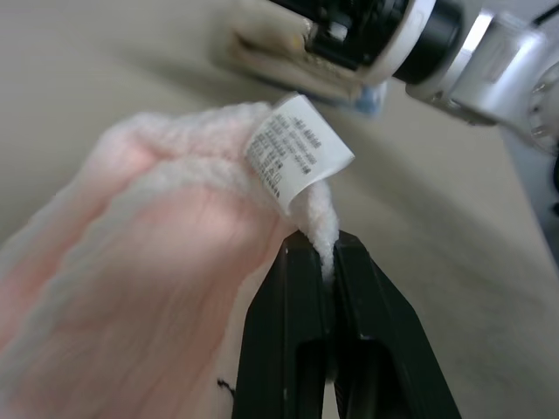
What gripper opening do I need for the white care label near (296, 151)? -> Roughly 24 mm.
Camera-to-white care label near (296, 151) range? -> Approximately 89 mm.
